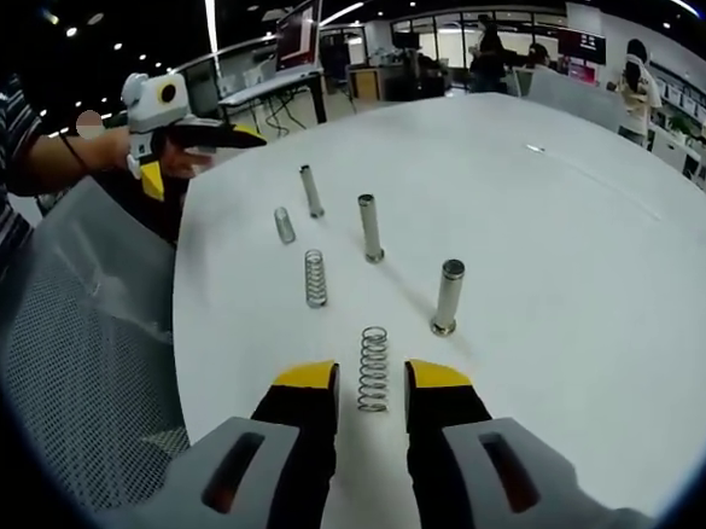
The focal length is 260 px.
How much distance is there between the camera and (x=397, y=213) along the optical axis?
0.835 feet

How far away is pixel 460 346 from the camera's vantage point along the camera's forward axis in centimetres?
14.3

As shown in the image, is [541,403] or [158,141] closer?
[541,403]

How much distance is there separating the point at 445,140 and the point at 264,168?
0.337 m

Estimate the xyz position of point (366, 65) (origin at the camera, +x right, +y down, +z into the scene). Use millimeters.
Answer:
(241, -4200, 4224)

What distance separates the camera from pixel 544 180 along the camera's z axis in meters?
0.261

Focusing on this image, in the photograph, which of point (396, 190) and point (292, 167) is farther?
point (292, 167)

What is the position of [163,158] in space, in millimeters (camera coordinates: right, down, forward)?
(-244, -131, 239)

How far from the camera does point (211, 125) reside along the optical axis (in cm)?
24.9

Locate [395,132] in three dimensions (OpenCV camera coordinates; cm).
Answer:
(8.5, -26.8, 46.6)

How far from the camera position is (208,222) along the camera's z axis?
32.7 cm

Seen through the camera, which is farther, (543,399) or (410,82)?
(410,82)

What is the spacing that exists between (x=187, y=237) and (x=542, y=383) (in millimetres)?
418

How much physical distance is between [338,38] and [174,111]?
6022 mm

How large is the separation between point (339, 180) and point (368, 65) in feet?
18.420

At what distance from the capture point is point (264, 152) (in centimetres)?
52.4

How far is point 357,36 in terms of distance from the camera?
13.357ft

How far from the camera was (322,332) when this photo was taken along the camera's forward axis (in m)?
0.170

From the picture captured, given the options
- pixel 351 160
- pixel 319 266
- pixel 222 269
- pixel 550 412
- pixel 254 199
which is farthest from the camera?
pixel 351 160

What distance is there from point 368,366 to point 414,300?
0.190 ft

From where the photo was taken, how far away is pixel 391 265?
0.669 feet

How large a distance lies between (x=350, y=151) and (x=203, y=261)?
301 mm

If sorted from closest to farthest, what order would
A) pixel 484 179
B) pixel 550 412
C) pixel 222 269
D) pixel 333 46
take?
pixel 550 412
pixel 222 269
pixel 484 179
pixel 333 46
